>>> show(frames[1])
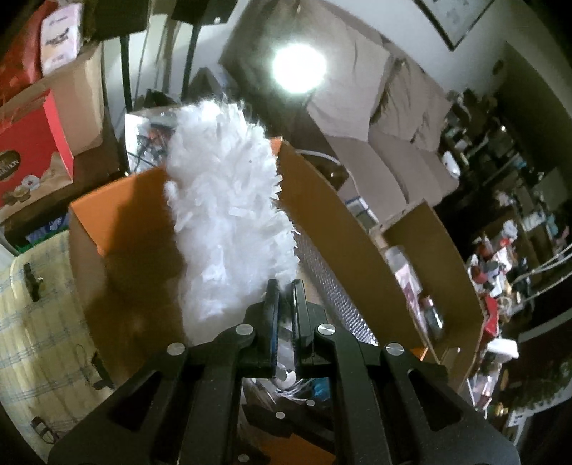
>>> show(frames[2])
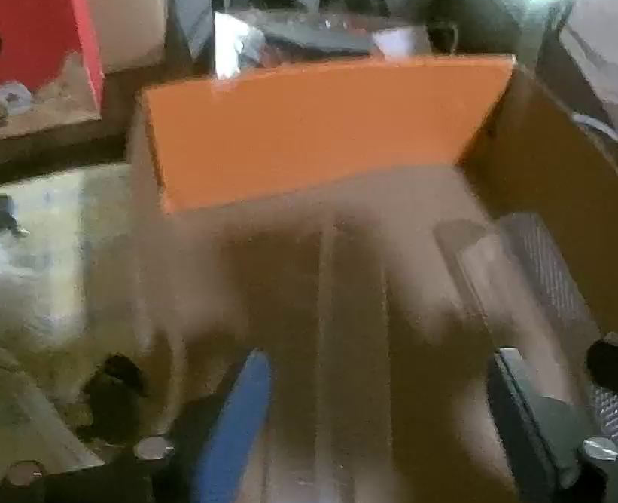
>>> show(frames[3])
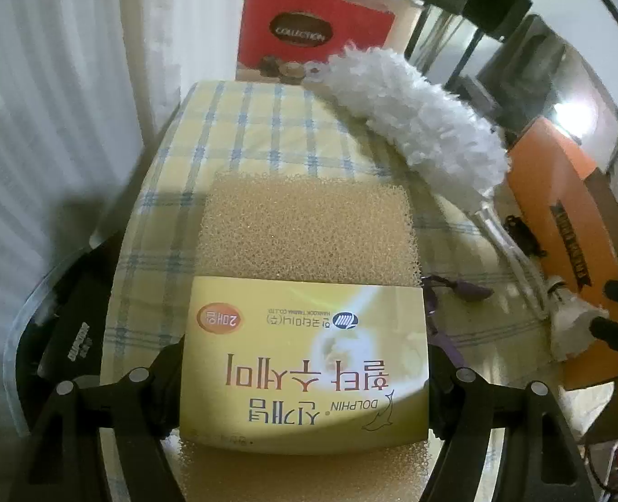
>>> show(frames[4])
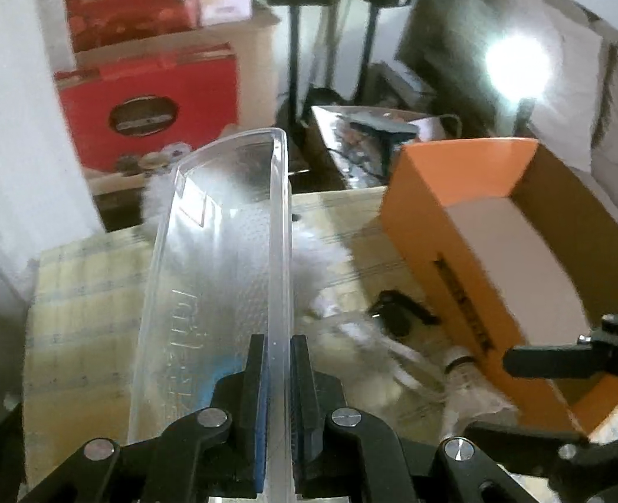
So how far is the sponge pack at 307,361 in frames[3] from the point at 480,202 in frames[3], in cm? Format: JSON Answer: {"result_cm": 19.9}
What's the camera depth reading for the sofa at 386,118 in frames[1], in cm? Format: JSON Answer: {"result_cm": 103.5}
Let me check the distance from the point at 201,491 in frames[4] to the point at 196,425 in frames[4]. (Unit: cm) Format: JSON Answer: {"result_cm": 1.7}
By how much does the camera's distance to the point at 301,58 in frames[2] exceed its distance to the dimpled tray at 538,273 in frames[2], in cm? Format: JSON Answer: {"result_cm": 33.8}
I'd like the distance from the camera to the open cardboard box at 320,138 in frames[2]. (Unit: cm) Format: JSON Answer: {"result_cm": 27.6}
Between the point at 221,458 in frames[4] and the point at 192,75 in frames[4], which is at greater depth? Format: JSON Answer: {"result": "point at 192,75 in frames[4]"}
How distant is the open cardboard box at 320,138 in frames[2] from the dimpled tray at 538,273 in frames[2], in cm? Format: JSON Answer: {"result_cm": 15.3}
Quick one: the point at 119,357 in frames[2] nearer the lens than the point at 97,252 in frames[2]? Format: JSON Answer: {"result": true}
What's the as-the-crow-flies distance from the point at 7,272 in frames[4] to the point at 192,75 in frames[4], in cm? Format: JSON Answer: {"result_cm": 38.8}
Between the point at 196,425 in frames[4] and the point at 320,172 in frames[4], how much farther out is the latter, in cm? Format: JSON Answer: {"result_cm": 63.7}
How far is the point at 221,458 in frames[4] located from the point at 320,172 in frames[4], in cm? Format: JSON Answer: {"result_cm": 67.5}
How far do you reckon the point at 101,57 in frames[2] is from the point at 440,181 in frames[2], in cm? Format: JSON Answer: {"result_cm": 52.9}
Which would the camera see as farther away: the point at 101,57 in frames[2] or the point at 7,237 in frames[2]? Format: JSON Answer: {"result": "point at 101,57 in frames[2]"}
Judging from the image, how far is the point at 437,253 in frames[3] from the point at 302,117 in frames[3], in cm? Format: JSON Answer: {"result_cm": 16.4}
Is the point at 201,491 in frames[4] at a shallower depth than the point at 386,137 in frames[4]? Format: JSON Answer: {"result": true}
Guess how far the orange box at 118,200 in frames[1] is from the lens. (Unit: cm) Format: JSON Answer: {"result_cm": 15.1}
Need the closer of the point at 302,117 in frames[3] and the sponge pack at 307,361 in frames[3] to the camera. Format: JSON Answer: {"result": "sponge pack at 307,361 in frames[3]"}
